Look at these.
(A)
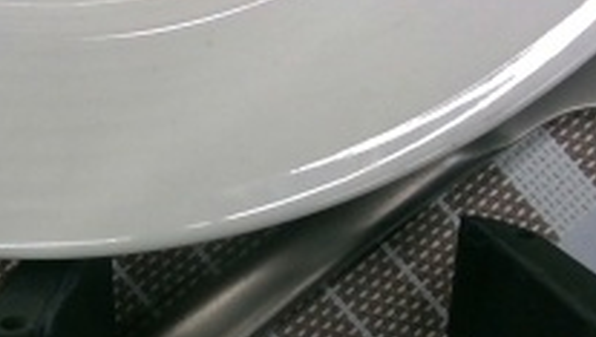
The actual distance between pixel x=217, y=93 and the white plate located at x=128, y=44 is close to 1.6 cm.
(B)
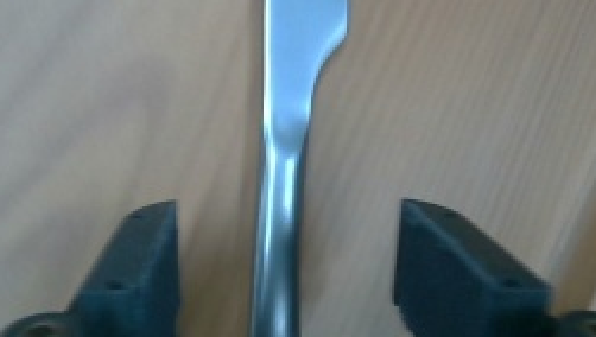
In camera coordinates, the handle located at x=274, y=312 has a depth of 12.3 cm.
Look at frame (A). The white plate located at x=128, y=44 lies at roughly 8.6 cm from the camera.
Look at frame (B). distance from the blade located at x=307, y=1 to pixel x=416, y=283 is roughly 7.5 cm
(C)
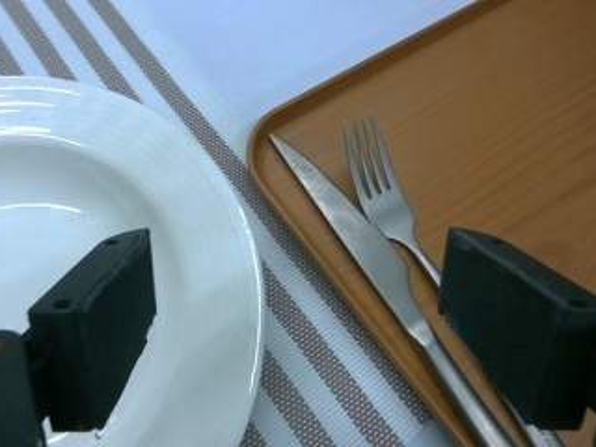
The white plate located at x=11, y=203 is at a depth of 17.5 cm.
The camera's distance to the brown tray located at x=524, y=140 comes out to 24.1 cm.
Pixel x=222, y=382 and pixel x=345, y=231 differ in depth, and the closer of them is pixel x=222, y=382.
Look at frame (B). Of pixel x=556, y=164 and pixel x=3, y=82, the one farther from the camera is pixel x=556, y=164.
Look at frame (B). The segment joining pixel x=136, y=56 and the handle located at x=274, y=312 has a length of 7.1 cm.
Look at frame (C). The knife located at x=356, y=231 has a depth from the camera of 19.8 cm.
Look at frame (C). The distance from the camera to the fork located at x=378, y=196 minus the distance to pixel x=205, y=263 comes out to 4.8 cm.
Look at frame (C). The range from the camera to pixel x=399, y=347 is 18.2 cm.
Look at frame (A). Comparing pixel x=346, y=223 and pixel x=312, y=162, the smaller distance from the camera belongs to pixel x=312, y=162.
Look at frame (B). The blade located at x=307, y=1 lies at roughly 13.2 cm from the camera.
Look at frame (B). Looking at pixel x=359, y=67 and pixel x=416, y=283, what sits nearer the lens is pixel x=416, y=283.
